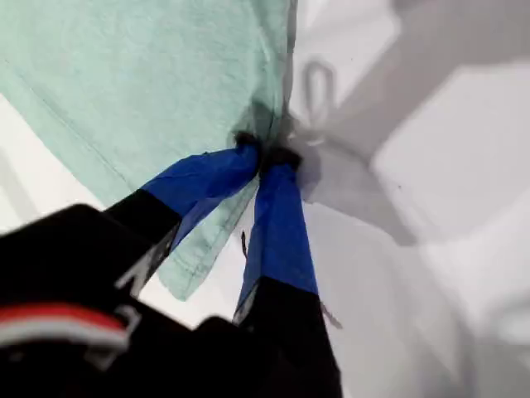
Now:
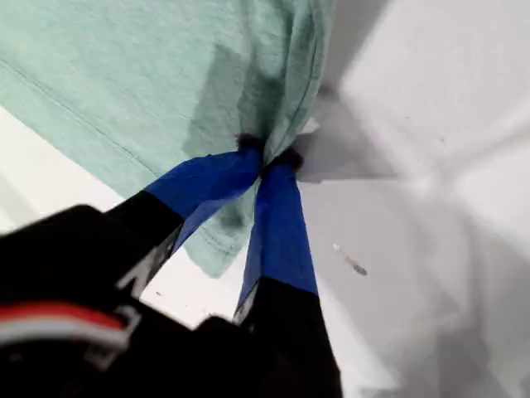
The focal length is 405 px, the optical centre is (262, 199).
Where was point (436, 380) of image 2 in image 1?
out of view
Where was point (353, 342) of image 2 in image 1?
out of view
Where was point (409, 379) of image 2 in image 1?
out of view
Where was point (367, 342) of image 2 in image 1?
out of view
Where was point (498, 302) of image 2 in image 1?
out of view
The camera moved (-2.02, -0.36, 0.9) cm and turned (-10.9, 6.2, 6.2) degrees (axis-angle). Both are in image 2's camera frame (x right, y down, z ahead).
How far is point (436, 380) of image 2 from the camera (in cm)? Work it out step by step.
Match in image 1: out of view, so can't triangulate
Estimated depth ≈ 18.0 cm
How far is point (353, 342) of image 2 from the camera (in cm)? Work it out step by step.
Match in image 1: out of view, so can't triangulate
Estimated depth ≈ 19.2 cm
